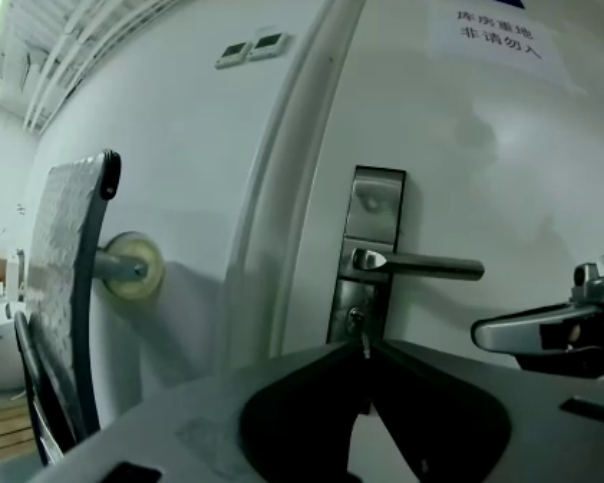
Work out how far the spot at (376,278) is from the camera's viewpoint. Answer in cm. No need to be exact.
24cm

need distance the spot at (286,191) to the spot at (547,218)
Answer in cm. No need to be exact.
38cm

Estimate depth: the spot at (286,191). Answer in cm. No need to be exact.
32cm

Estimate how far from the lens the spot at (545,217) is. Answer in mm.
175mm

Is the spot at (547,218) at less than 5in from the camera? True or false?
False

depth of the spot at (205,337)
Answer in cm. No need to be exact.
37cm

